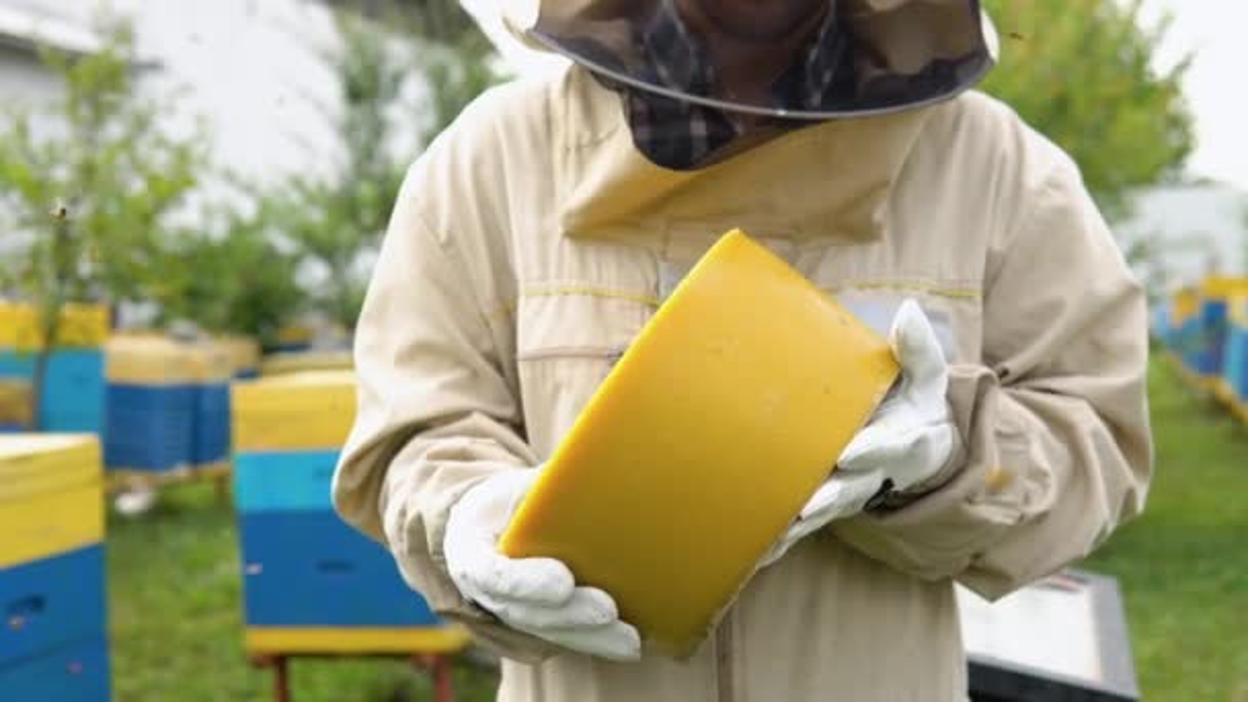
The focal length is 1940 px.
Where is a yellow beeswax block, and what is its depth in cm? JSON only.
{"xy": [705, 442], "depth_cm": 128.5}
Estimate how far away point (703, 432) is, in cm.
128.3
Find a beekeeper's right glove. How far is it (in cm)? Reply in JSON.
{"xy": [528, 577], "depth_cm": 127.3}
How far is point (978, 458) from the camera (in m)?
1.385
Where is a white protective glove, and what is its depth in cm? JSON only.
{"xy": [889, 436], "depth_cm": 130.6}
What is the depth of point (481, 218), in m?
1.504
